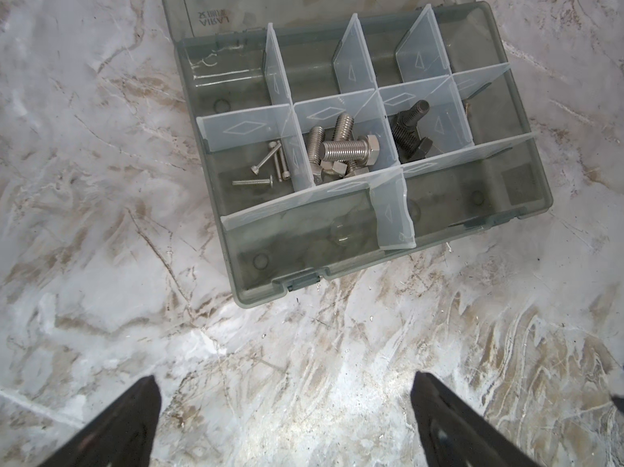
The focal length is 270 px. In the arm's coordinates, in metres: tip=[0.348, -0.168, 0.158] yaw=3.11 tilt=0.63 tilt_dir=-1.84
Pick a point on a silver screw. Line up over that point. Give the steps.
Silver screw: at (256, 168)
Going straight down, the gripper lands at: (255, 326)
Error right in the picture ≈ -0.001 m
Error up in the picture ≈ 0.131 m
Picture right, in the arm's axes = (cos(yaw), sin(yaw)) = (cos(3.11), sin(3.11)) = (-1.000, 0.032)
Picture up, in the arm's axes = (-sin(yaw), cos(yaw)) = (-0.032, -1.000)
Move = error right * picture right + error up * picture up = -0.001 * (-1.000, 0.032) + 0.131 * (-0.032, -1.000) = (-0.003, -0.131) m
New position = tip + move = (0.348, -0.168) + (-0.003, -0.131) = (0.345, -0.299) m
Length of the move = sqrt((-0.003)^2 + (-0.131)^2) = 0.131 m
Lined up before the move (within 0.02 m)? 0.131 >= 0.02, so no
